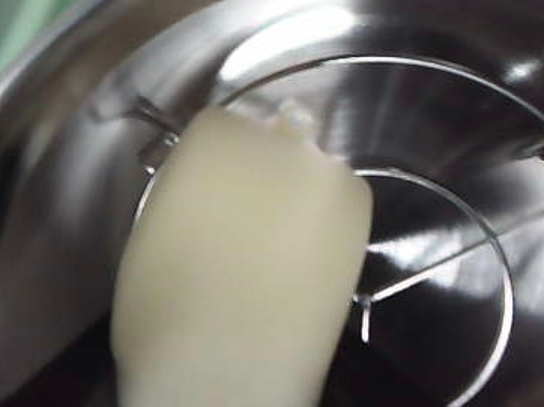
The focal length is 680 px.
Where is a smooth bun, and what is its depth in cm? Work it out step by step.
Pixel: (236, 322)
Edges: (121, 264), (340, 334)
Size in pixels = sqrt((340 - 121)**2 + (334 - 264)**2) = 230 px
Real size ~ 3.2 cm
Depth = focal length * real size / size in pixels = 680 * 3.2 / 230 = 9.5 cm
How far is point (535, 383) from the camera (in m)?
0.15
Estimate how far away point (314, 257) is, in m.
0.10
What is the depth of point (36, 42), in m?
0.09
